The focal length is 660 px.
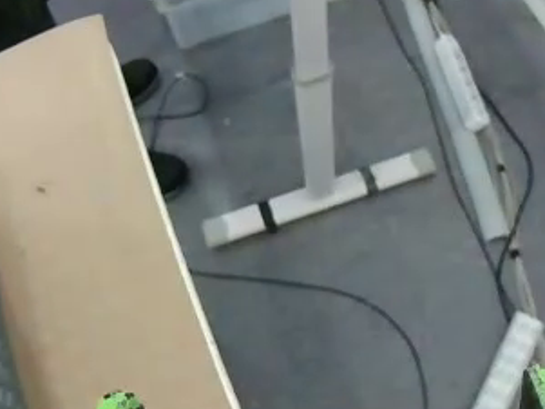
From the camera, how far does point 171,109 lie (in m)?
1.542

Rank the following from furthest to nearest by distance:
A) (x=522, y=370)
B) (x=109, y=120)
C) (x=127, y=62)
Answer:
(x=127, y=62) → (x=522, y=370) → (x=109, y=120)

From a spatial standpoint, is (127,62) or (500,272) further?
(127,62)

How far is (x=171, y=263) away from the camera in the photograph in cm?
39.0

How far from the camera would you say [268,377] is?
124.6 cm

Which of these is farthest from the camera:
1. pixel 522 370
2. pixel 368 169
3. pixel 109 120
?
pixel 368 169

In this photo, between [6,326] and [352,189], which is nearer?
[6,326]

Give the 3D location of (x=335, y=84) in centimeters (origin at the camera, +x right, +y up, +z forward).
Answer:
(14.4, 28.3, 152.5)

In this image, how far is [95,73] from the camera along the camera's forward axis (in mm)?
463

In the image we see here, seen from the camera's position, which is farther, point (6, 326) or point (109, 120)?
point (109, 120)

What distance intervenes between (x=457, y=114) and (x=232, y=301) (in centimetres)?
64.3

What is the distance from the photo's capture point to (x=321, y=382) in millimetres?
1227

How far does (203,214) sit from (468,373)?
0.639m

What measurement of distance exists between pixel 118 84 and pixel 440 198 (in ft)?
3.361

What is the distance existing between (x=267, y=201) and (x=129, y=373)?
1022 millimetres

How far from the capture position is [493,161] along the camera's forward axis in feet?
4.537

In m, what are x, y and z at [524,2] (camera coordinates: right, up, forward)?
(0.641, 0.537, 1.582)

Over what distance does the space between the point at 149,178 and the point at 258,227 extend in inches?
37.23

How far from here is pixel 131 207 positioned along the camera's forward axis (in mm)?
410

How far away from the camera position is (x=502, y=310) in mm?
1244

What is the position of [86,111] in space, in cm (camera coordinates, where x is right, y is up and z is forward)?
(-13.1, 6.6, 44.9)

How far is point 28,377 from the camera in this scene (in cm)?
36.8

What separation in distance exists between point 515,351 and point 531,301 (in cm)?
12.3
